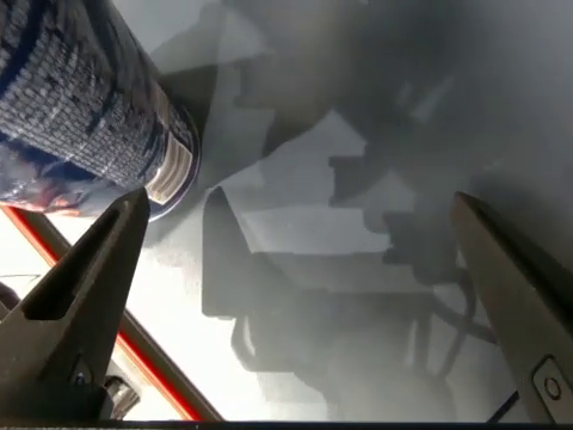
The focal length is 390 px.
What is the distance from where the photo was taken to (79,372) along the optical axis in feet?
0.249

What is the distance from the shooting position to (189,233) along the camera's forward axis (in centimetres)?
19.1

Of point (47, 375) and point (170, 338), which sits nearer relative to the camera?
point (47, 375)

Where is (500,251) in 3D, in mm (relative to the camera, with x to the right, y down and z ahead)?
(52, 9, 96)

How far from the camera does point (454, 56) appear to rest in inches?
7.48

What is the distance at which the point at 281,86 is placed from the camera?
0.659 feet

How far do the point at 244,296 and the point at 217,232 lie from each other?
1.34 inches

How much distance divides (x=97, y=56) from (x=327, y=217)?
5.04 inches

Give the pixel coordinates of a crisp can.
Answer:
[37, 108]

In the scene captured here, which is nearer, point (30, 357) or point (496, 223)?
point (30, 357)

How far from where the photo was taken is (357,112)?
0.194 m

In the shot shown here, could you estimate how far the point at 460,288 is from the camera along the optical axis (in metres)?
0.185

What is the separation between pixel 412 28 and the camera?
0.195 meters

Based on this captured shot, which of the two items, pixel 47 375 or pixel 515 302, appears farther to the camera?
pixel 515 302

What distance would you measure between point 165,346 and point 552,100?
215 mm

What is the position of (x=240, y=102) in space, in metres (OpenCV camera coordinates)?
(-0.024, -0.058, 0.199)

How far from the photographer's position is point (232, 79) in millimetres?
201

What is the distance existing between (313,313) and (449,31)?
15.3cm
